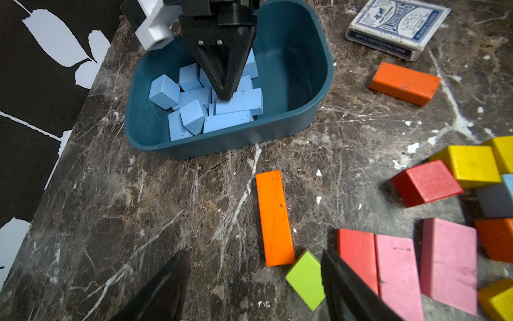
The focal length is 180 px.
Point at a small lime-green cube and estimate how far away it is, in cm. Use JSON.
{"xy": [303, 275], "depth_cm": 15.4}
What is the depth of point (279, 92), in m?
0.256
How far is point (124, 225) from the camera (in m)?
0.248
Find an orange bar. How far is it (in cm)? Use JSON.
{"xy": [278, 246], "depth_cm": 18.0}
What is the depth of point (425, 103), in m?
0.203
